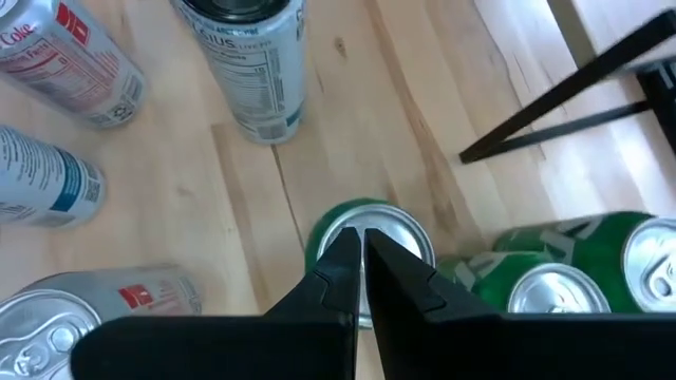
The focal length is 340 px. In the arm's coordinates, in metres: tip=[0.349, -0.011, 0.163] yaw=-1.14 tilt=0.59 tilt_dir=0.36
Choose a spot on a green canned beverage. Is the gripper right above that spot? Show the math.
Green canned beverage: pixel (526, 284)
Spot straight below the gripper: (340, 257)
Gap right in the picture: about 0.082 m
Gap up in the picture: about -0.016 m
Picture right, in the arm's axes = (cos(yaw), sin(yaw)) = (cos(-1.14), sin(-1.14)) = (0.418, -0.909)
Picture up, in the arm's axes = (-sin(yaw), cos(yaw)) = (0.909, 0.418)
Move = gap right * picture right + gap up * picture up = 0.082 * (0.418, -0.909) + (-0.016) * (0.909, 0.418) = (0.020, -0.081) m
Goal = tip + move = (0.349, -0.011) + (0.020, -0.081) = (0.369, -0.092) m
Length of the move = sqrt(0.020^2 + (-0.081)^2) = 0.083 m
Lined up (within 0.02 m)? 0.083 >= 0.02, so no
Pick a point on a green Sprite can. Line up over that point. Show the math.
Green Sprite can: pixel (364, 212)
Spot straight below the gripper: (340, 257)
Gap right in the picture: about 0.005 m
Gap up in the picture: about 0.018 m
Picture right, in the arm's axes = (cos(yaw), sin(yaw)) = (cos(-1.14), sin(-1.14)) = (0.418, -0.909)
Picture up, in the arm's axes = (-sin(yaw), cos(yaw)) = (0.909, 0.418)
Move = gap right * picture right + gap up * picture up = 0.005 * (0.418, -0.909) + 0.018 * (0.909, 0.418) = (0.018, 0.003) m
Goal = tip + move = (0.349, -0.011) + (0.018, 0.003) = (0.367, -0.008) m
Length of the move = sqrt(0.018^2 + 0.003^2) = 0.018 m
Lined up before moving (within 0.02 m)? 0.018 < 0.02, so yes
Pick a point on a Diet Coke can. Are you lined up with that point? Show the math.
Diet Coke can: pixel (74, 300)
Spot straight below the gripper: (340, 257)
Gap right in the picture: about -0.117 m
Gap up in the picture: about -0.021 m
Picture right, in the arm's axes = (cos(yaw), sin(yaw)) = (cos(-1.14), sin(-1.14)) = (0.418, -0.909)
Picture up, in the arm's axes = (-sin(yaw), cos(yaw)) = (0.909, 0.418)
Move = gap right * picture right + gap up * picture up = -0.117 * (0.418, -0.909) + (-0.021) * (0.909, 0.418) = (-0.068, 0.098) m
Goal = tip + move = (0.349, -0.011) + (-0.068, 0.098) = (0.281, 0.087) m
Length of the move = sqrt((-0.068)^2 + 0.098^2) = 0.119 m
Lined up (within 0.02 m)? 0.119 >= 0.02, so no
